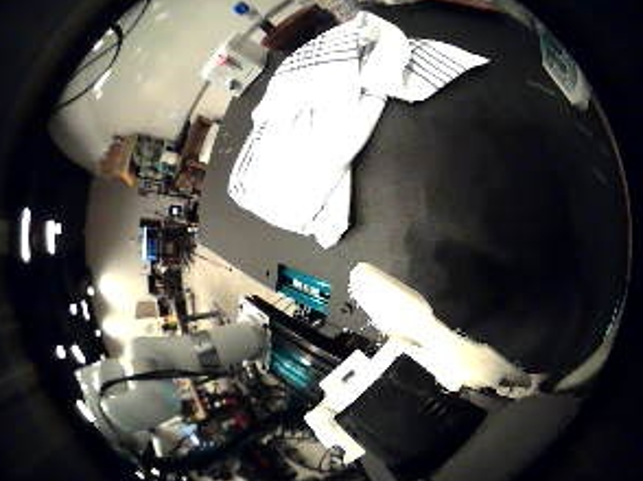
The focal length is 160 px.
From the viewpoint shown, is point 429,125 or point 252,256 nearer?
point 429,125

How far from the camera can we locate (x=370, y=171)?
0.530 feet

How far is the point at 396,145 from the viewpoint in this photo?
0.475 feet

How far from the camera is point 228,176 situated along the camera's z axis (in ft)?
1.250

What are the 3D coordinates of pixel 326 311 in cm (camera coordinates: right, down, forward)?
(0.6, 8.2, 18.3)

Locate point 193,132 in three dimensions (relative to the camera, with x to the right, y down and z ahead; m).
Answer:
(-0.978, -0.810, 0.899)

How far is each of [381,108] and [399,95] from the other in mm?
26

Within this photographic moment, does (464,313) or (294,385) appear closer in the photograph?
(464,313)

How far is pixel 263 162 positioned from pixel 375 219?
0.680 feet

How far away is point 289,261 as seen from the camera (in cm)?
22.2

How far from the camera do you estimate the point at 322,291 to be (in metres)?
0.206

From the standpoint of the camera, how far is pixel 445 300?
0.114 meters

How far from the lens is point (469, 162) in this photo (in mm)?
104

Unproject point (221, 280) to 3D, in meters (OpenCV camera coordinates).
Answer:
(-1.454, 0.594, 2.174)

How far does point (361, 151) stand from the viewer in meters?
0.169

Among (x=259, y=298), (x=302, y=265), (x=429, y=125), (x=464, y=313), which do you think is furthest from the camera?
(x=259, y=298)

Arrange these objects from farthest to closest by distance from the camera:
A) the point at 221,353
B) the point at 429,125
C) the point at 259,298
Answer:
1. the point at 259,298
2. the point at 221,353
3. the point at 429,125

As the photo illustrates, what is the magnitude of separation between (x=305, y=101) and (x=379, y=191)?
174 mm

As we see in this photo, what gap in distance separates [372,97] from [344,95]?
0.034 meters

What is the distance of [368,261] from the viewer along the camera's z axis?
0.159 metres

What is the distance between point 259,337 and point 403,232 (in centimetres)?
38.5

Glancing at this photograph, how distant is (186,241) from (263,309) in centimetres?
392.1

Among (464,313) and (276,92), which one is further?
(276,92)
